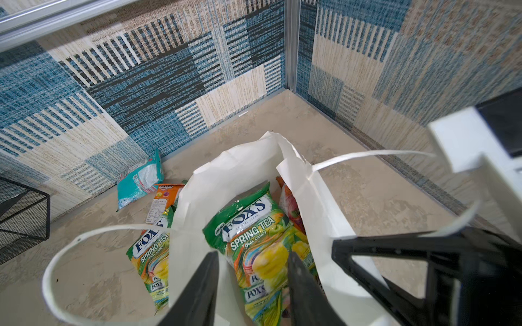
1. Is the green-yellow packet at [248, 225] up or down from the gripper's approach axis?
Down
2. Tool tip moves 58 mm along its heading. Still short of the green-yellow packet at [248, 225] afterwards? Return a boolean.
True
